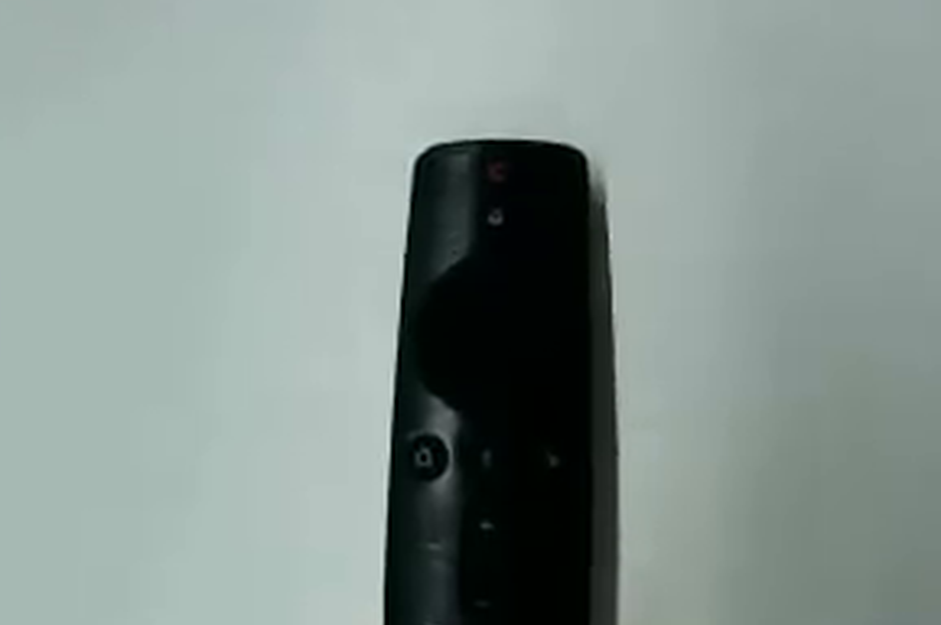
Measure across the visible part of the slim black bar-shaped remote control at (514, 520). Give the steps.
Physical size ≈ 3.5 cm
Edge pixels: (390, 512), (591, 525)
Size in pixels = √((591 - 390)² + (525 - 512)²) = 201 px
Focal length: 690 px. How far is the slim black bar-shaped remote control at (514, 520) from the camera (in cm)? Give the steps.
Depth = focal length × physical size / size in pixels = 690 × 3.5 / 201 = 12.0 cm
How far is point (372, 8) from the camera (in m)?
0.171
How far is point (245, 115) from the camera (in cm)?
17.0
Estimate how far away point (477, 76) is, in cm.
15.9
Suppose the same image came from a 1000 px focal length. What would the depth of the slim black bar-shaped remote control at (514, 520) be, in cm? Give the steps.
Depth = focal length × physical size / size in pixels = 1000 × 3.5 / 201 = 17.4 cm
